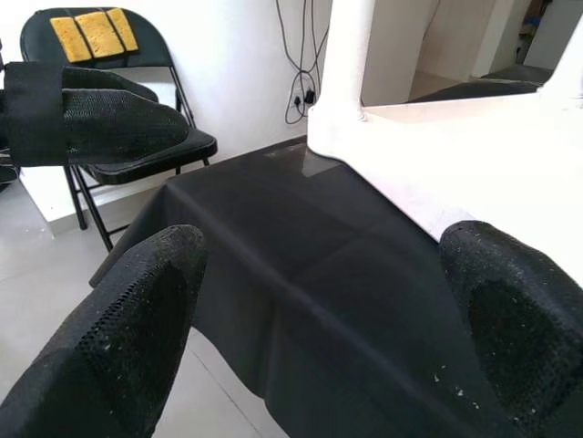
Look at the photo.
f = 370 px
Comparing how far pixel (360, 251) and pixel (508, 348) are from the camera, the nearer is pixel (508, 348).
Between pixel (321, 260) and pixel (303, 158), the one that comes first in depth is pixel (321, 260).
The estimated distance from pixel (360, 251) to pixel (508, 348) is 186 mm.
